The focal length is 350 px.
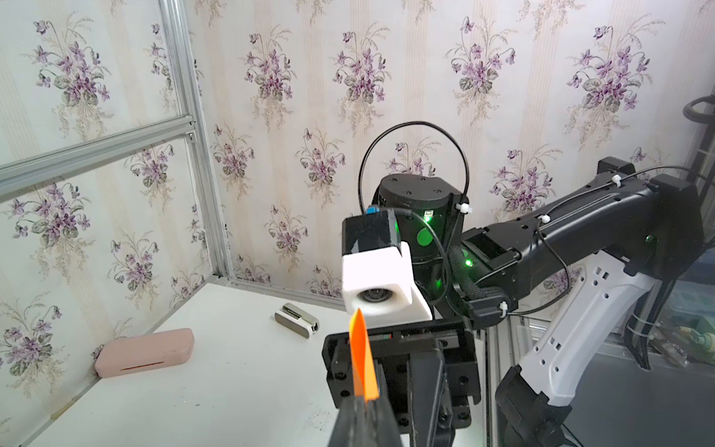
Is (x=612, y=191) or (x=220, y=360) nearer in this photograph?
(x=612, y=191)

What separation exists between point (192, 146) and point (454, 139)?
633mm

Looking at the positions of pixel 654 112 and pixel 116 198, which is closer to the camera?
pixel 654 112

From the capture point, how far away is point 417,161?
0.757 metres

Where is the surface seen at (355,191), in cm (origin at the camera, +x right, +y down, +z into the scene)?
(-0.5, -7.3, 83.1)

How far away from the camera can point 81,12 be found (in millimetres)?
622

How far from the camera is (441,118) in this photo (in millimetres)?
709

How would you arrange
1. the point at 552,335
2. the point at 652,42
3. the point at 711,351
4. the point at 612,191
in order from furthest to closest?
the point at 711,351 > the point at 652,42 > the point at 552,335 > the point at 612,191

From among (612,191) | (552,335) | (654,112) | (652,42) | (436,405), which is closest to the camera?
(436,405)

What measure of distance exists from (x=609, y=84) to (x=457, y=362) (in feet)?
2.004

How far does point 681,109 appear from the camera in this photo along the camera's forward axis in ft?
1.868

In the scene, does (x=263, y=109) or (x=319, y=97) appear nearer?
(x=319, y=97)

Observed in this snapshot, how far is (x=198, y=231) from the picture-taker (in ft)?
3.140

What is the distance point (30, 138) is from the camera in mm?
577

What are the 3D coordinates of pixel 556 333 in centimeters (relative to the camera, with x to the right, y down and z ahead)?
(26.1, 13.4, 45.4)

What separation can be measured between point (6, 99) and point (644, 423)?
1.134m

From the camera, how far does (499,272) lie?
12.15 inches

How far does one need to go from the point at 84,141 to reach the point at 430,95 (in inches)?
25.69

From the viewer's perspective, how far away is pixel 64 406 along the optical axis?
2.185 ft

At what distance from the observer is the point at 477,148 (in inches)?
27.84

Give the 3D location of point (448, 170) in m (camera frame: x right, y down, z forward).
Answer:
(0.195, -0.107, 0.744)

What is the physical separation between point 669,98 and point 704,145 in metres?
0.090

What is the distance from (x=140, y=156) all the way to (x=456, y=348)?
0.776 m
